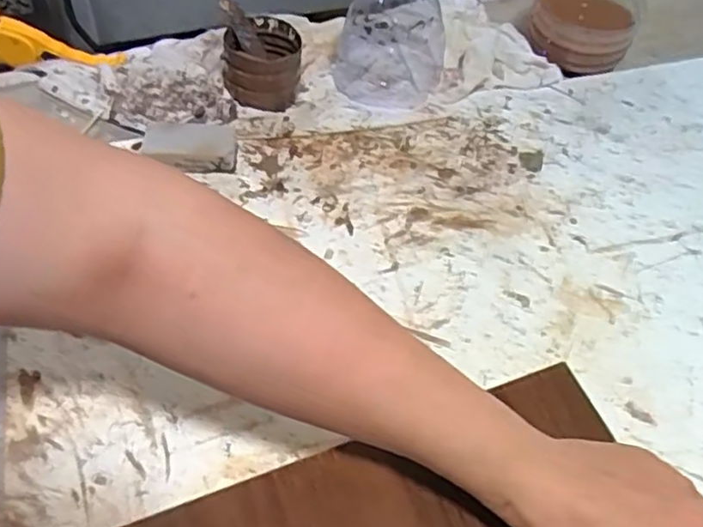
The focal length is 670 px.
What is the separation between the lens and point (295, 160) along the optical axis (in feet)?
1.811

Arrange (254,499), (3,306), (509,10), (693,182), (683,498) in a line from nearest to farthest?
1. (3,306)
2. (683,498)
3. (254,499)
4. (693,182)
5. (509,10)

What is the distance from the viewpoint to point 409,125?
0.582m

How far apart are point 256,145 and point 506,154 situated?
0.214 metres

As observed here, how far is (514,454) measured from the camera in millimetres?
304

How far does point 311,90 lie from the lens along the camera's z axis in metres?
0.610

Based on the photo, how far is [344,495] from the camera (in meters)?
0.353

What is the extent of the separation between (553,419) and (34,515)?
290 millimetres

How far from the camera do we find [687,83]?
0.635 meters

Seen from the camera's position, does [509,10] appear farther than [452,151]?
Yes

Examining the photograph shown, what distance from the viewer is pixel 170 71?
0.606 metres

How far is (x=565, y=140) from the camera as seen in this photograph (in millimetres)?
588

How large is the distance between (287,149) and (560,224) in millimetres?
232

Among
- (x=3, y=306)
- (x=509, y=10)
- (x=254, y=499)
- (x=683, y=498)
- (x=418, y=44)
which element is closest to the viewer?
(x=3, y=306)

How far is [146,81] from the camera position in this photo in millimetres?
602

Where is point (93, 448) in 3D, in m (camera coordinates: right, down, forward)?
(-0.149, 0.107, 0.398)

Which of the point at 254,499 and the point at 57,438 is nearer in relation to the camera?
the point at 254,499

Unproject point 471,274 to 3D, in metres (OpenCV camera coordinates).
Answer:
(0.089, 0.007, 0.491)

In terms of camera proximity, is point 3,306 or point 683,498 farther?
point 683,498

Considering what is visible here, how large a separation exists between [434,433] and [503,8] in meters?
0.554

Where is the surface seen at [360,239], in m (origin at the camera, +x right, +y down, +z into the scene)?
(0.007, -0.019, 0.505)

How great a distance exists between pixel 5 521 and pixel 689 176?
553 millimetres

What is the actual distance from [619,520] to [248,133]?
15.80 inches
